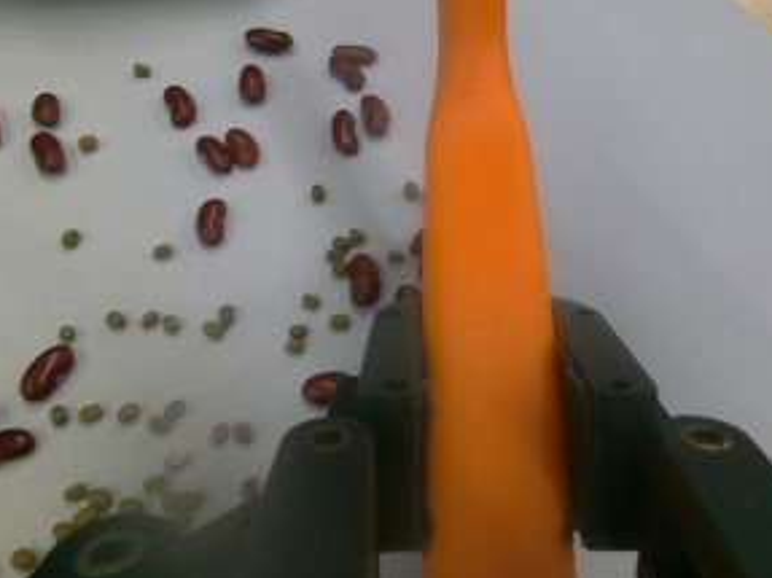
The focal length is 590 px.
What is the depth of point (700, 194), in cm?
21.3
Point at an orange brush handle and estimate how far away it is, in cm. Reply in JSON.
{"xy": [498, 555], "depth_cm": 7.5}
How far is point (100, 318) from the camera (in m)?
0.153
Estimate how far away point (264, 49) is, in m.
0.206
